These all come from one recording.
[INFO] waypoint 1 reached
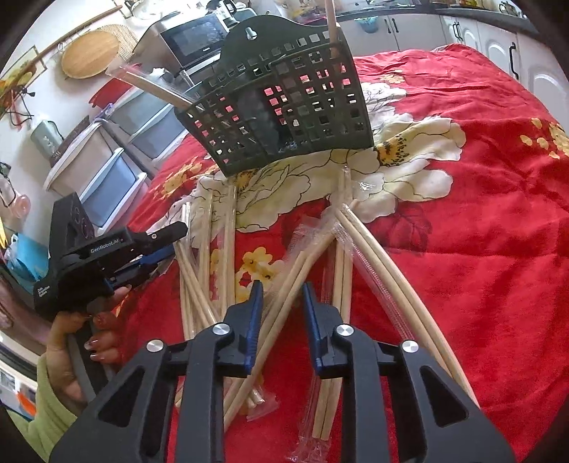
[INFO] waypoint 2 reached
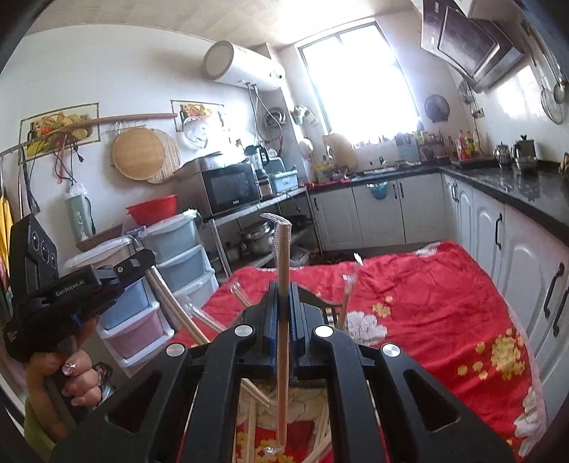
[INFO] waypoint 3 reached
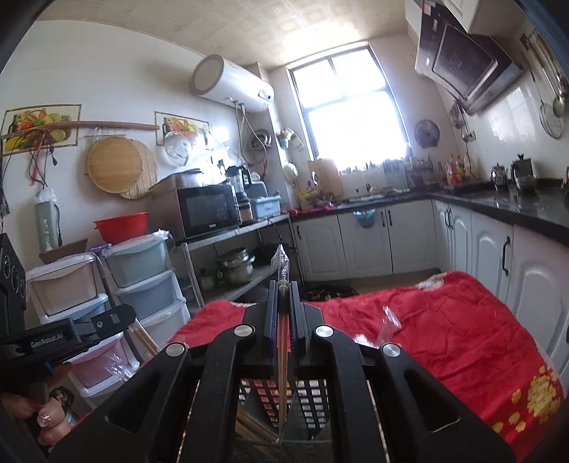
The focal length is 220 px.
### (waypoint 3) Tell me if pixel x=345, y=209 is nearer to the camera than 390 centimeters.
Yep.

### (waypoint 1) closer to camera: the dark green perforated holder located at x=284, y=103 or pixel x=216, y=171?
dark green perforated holder located at x=284, y=103

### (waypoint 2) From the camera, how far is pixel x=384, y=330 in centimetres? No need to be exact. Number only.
34

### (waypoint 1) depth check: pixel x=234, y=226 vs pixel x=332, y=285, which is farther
pixel x=234, y=226

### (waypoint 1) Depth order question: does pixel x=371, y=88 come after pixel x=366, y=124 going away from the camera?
Yep.

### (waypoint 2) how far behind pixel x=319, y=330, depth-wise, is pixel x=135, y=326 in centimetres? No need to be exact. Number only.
66

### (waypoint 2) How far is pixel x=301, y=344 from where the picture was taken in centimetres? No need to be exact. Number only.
7

